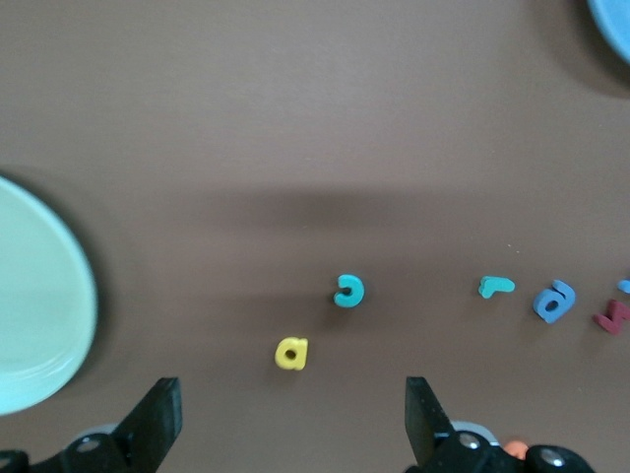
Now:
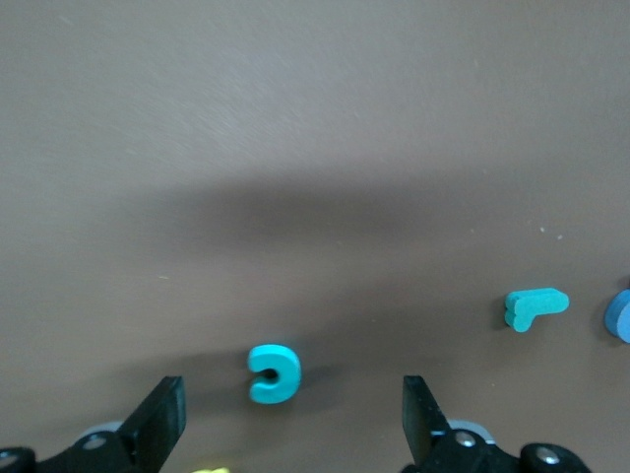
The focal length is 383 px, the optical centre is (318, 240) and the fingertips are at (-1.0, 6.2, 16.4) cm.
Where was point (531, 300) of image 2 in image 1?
[494, 282]
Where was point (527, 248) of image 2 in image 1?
[498, 253]
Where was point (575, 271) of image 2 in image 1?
[522, 272]
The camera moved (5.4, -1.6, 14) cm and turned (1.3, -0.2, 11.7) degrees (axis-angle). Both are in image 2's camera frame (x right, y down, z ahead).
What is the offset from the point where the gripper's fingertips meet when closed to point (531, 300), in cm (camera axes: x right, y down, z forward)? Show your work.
Same point in image 1: (494, 282)
Lens distortion: small
With the camera's turn undone = (494, 282) rotated by (-1.3, 0.2, -11.7) degrees = (502, 254)
Parallax in y = 254 − 300 = -46 px
Pixels from centre = 254 − 240 = 14 px
Depth = (focal length × move down − pixels from centre × move ahead) ÷ parallax = (383 × (-1.6) − 14 × 14) ÷ (-46) = (-612.8 − 196) ÷ (-46) = -808.8 ÷ (-46) = 17.6 cm
Right of the camera = (x − centre x) × depth ÷ focal length = (531 − 318) × 17.6 ÷ 383 = 9.8 cm
Down from the camera = (y − centre y) × depth ÷ focal length = (300 − 240) × 17.6 ÷ 383 = 2.8 cm
Offset = (right, down, depth) − fingertips = (9.8, 2.8, 17.6) − (-1.0, 6.2, 16.4) = (10.8, -3.4, 1.2) cm
Would closing now pinch that exact spot? no
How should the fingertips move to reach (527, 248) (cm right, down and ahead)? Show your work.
Same point in image 1: (498, 253)
Lens distortion: small
With the camera's turn undone = (498, 253) rotated by (-1.3, 0.2, -11.7) degrees = (499, 225)
Parallax in x = 499 − 527 = -28 px
Pixels from centre = 499 − 318 = 181 px
Depth = (focal length × move right − pixels from centre × move ahead) ÷ parallax = (383 × 5.4 − 181 × 14) ÷ (-28) = (2068.2 − 2534) ÷ (-28) = -465.8 ÷ (-28) = 16.6 cm
Right of the camera = (x − centre x) × depth ÷ focal length = (527 − 318) × 16.6 ÷ 383 = 9.1 cm
Down from the camera = (y − centre y) × depth ÷ focal length = (248 − 240) × 16.6 ÷ 383 = 0.3 cm
Offset = (right, down, depth) − fingertips = (9.1, 0.3, 16.6) − (-1.0, 6.2, 16.4) = (10.1, -5.9, 0.2) cm
Would closing now pinch that exact spot? no
